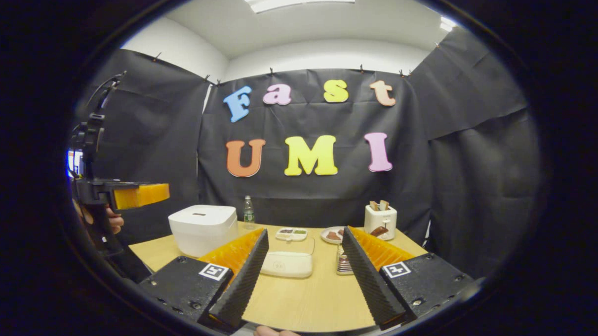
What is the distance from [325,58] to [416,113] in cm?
129.4

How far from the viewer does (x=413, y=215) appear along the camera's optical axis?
89.3 centimetres

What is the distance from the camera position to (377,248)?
0.099 m

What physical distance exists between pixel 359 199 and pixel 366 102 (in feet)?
2.605

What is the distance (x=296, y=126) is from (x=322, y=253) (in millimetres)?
906

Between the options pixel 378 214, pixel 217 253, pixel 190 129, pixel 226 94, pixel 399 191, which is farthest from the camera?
pixel 226 94

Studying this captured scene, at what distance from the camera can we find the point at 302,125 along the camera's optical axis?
108.8cm

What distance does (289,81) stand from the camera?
1145 millimetres

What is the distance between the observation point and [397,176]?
0.948 meters

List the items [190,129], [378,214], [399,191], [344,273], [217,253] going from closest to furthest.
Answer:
[217,253], [344,273], [378,214], [399,191], [190,129]

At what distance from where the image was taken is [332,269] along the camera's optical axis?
0.425 meters

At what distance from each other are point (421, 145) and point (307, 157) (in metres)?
0.869

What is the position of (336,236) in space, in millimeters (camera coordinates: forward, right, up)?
(683, 174, -370)

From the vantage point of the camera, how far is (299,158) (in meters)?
1.063

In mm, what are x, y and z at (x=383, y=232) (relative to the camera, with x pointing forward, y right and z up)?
(344, 219, -190)

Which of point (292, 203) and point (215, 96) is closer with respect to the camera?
point (292, 203)

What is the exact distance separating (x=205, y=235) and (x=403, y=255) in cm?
51.9

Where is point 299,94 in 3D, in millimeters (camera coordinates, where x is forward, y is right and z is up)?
(1122, -3, 639)

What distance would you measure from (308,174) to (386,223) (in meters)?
0.597

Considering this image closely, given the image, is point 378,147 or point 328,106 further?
point 328,106

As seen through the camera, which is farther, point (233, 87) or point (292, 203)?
point (233, 87)

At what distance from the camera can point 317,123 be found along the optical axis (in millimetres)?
1078

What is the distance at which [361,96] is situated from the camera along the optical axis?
3.437 ft
